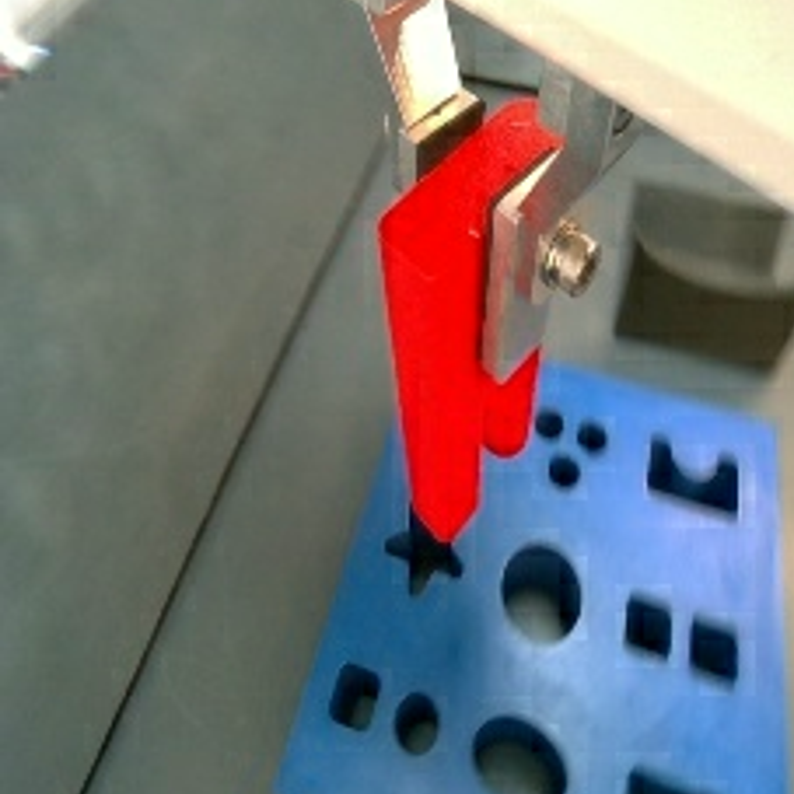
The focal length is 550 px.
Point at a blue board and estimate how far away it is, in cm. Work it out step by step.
Location: (610, 627)
Edge pixels: (334, 615), (781, 615)
Size in pixels = 781 - 334 = 447 px
True size: about 23.5 cm
Depth = focal length * true size / size in pixels = 550 * 23.5 / 447 = 28.9 cm
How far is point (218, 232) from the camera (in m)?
0.408
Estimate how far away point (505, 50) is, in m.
0.615
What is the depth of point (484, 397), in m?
0.162
